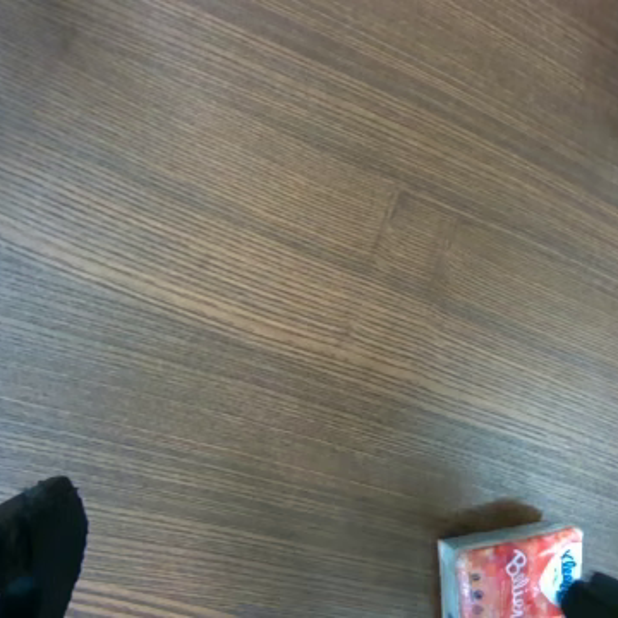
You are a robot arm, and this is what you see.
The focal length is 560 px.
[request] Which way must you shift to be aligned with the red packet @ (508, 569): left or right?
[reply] Right, as far as I can tell.
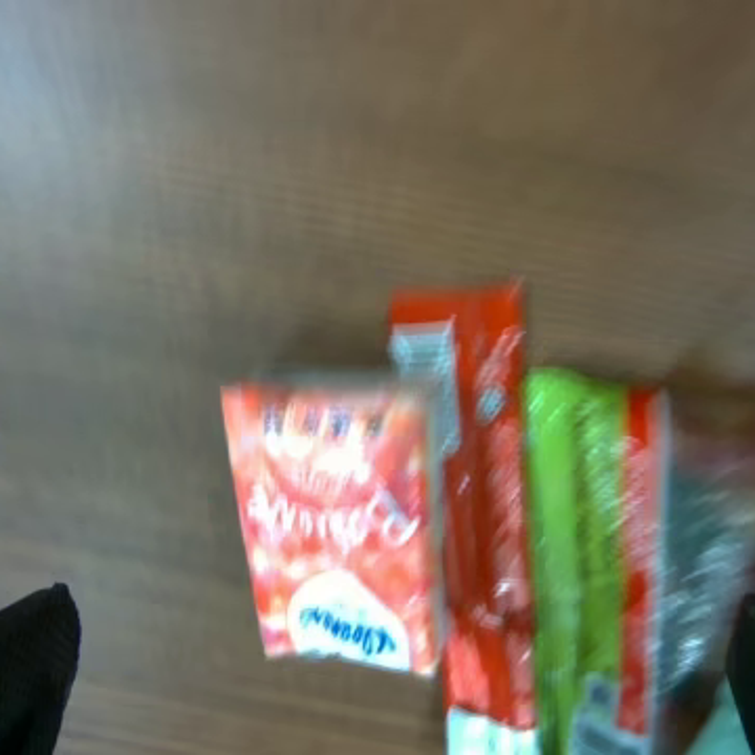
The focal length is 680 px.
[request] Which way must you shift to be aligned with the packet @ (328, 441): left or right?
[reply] Left, as far as I can tell.
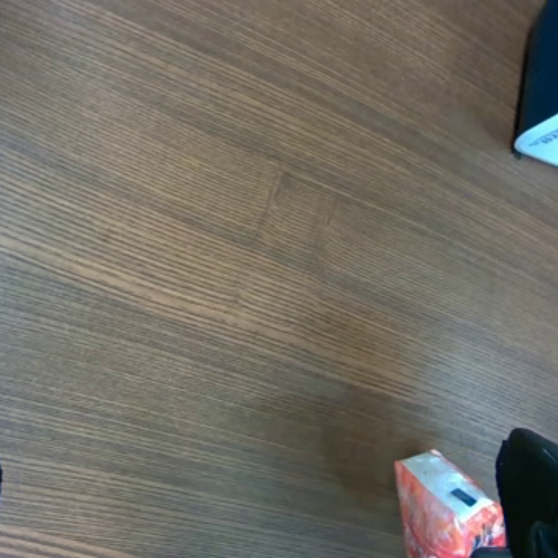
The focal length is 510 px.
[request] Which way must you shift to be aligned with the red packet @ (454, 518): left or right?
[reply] Right, as far as I can tell.
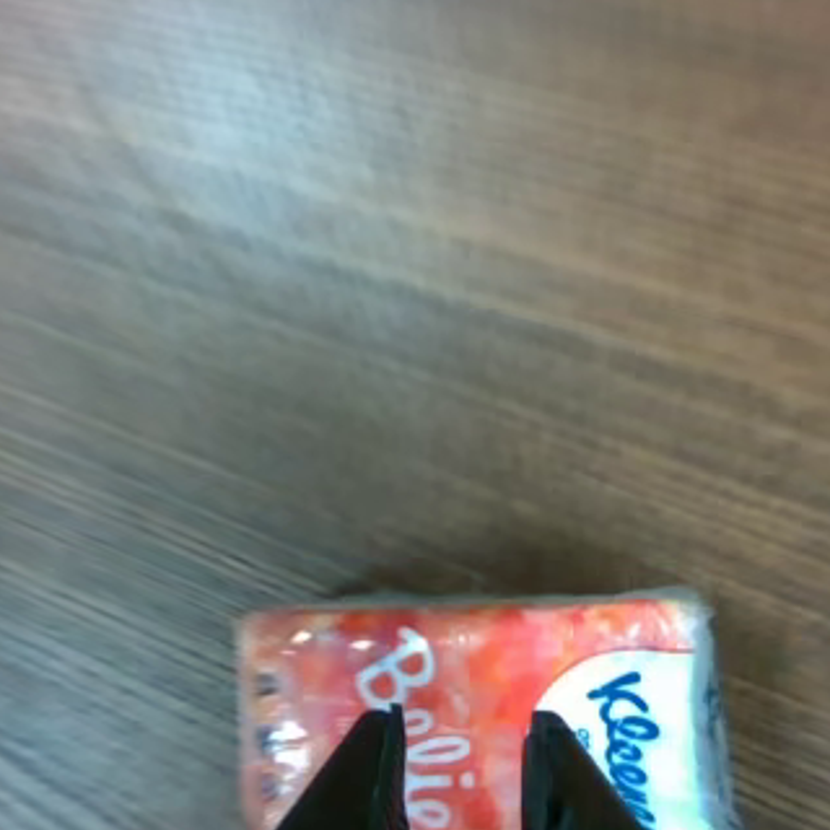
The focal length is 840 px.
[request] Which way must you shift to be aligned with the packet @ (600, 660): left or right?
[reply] Right, as far as I can tell.
